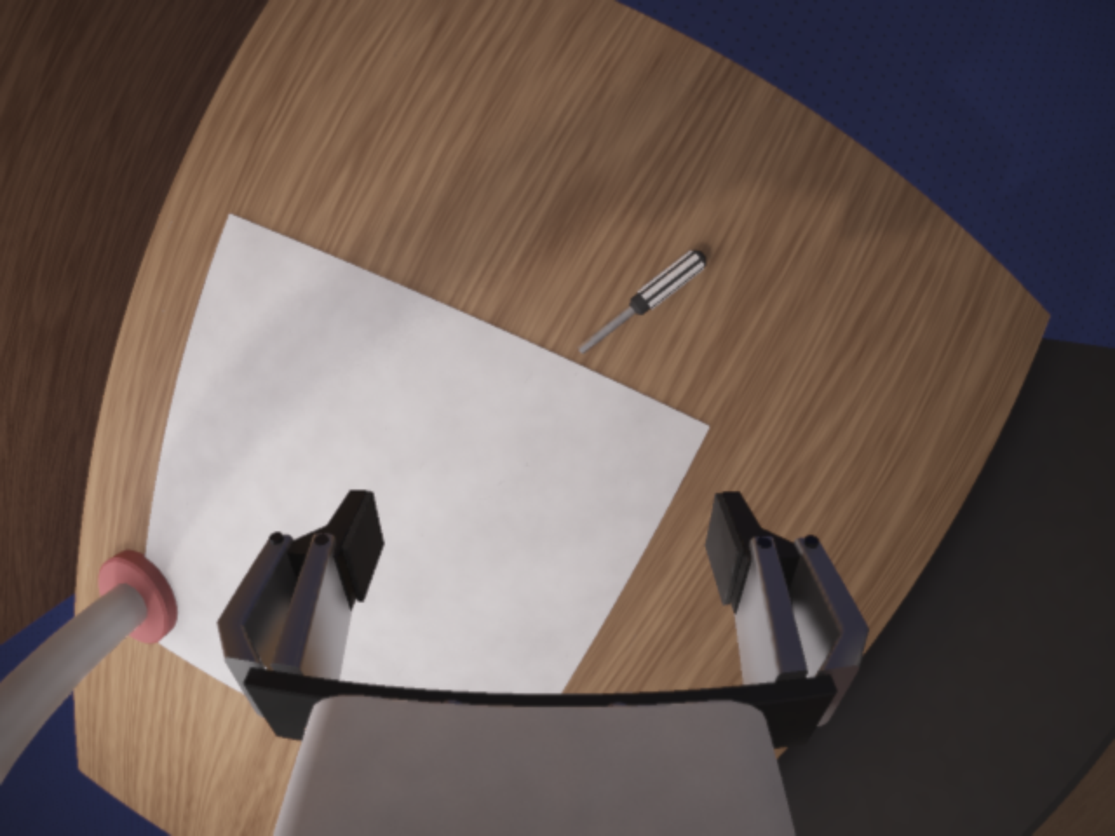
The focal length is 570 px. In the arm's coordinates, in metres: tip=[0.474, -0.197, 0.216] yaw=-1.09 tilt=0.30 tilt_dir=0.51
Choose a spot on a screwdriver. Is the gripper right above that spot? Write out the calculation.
Screwdriver: at (652, 293)
Spot straight below the gripper: (553, 407)
Offset right in the image ≈ 0.063 m
Offset up in the image ≈ 0.078 m
Image right, in the arm's axes = (cos(yaw), sin(yaw)) = (cos(-1.09), sin(-1.09)) = (0.462, -0.887)
Image up, in the arm's axes = (-sin(yaw), cos(yaw)) = (0.887, 0.462)
Move = offset right · image right + offset up · image up = 0.063 · (0.462, -0.887) + 0.078 · (0.887, 0.462) = (0.098, -0.020) m
Goal = tip + move = (0.474, -0.197) + (0.098, -0.020) = (0.572, -0.217) m
Distance to move = √(0.098² + (-0.020)²) = 0.100 m
Lined up (within 0.02 m)? 0.100 ≥ 0.02, so no
